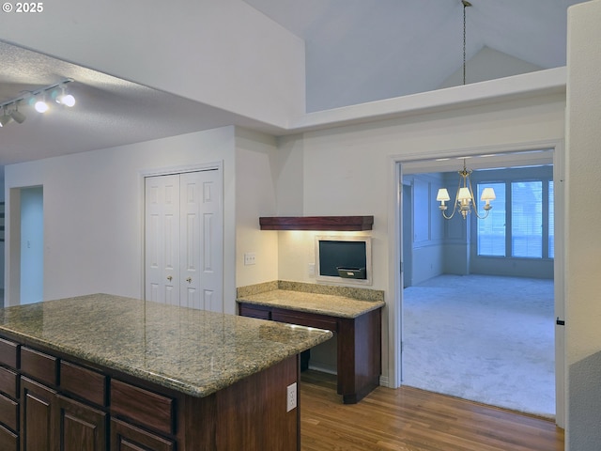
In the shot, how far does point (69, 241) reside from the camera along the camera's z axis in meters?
5.48

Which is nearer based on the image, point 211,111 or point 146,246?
point 211,111

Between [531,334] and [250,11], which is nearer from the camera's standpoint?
[250,11]

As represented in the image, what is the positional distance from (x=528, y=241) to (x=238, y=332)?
10838 millimetres

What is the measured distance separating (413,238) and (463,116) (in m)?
6.39

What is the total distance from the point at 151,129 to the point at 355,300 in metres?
2.59

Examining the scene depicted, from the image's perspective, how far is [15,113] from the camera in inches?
119

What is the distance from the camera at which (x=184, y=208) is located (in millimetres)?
4320

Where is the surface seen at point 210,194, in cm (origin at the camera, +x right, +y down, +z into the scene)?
(-90, -32, 411)

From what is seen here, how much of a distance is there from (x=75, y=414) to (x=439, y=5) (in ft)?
16.7

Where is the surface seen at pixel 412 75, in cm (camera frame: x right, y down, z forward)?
(159, -213, 579)

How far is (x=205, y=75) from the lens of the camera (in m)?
3.17

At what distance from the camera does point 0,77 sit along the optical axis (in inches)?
103

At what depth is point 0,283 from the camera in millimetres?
9180

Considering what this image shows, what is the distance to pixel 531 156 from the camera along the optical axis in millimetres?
6430

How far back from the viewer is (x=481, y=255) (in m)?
11.6

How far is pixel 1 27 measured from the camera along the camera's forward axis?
2080 mm

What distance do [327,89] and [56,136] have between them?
310 centimetres

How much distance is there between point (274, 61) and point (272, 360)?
310cm

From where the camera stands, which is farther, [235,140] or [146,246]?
[146,246]

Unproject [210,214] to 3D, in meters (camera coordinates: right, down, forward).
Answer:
(-0.90, -0.11, 4.11)

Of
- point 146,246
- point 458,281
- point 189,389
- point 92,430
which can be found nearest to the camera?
point 189,389

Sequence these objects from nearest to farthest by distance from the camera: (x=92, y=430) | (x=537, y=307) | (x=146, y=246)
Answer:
(x=92, y=430) < (x=146, y=246) < (x=537, y=307)
